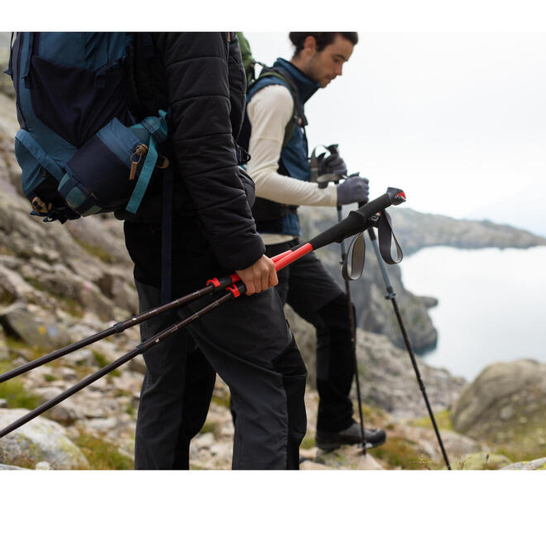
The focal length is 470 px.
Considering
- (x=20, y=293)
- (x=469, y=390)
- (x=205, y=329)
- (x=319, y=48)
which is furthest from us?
(x=469, y=390)

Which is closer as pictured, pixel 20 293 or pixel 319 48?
pixel 319 48

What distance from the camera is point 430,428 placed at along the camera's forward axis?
33.9ft

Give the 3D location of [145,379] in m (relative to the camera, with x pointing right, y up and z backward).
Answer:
(-0.72, -0.60, -2.70)

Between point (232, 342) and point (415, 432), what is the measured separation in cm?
784

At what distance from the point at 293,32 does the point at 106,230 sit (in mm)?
13426

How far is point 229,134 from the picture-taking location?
1.82 m

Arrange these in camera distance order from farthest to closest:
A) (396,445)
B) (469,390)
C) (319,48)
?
(469,390) → (396,445) → (319,48)

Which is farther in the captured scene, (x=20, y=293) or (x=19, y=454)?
(x=20, y=293)

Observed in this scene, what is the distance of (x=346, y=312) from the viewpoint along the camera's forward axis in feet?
11.8

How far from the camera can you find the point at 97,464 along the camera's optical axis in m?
3.94

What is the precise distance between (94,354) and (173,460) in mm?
5851

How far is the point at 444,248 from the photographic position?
1113 centimetres

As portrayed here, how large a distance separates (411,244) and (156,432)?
3684 mm

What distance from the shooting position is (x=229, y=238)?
1.86 meters

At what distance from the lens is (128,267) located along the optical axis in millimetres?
14805

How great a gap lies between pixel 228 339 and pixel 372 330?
29.2 m

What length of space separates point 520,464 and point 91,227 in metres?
14.0

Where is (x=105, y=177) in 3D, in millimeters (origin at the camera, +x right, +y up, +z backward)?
(-621, 356, -1739)

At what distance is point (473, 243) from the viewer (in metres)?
25.5

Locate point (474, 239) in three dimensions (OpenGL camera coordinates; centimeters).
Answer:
(1120, 185, -2562)

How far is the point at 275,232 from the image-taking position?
316cm

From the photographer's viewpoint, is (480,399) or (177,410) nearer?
(177,410)
